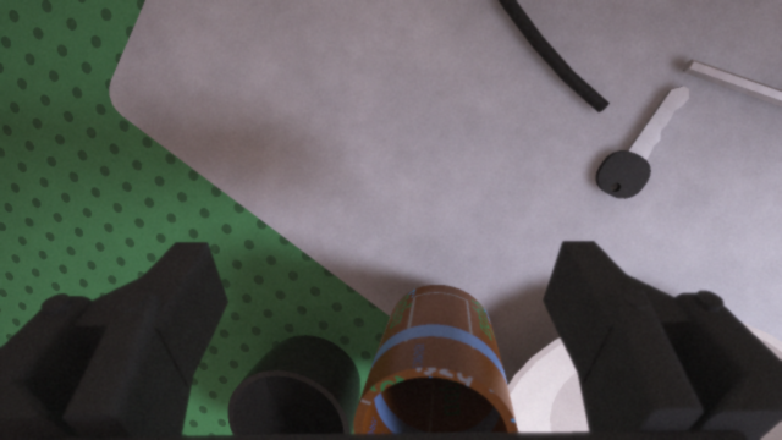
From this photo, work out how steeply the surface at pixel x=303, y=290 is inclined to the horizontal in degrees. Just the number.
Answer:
0
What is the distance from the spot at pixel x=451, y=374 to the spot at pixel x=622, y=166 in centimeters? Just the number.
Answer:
11.1
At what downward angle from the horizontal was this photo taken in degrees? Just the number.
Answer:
73
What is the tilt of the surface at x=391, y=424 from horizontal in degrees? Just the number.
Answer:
89
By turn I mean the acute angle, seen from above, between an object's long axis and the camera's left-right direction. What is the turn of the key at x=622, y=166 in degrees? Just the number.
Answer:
63
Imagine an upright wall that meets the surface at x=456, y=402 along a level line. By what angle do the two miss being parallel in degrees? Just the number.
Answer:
2
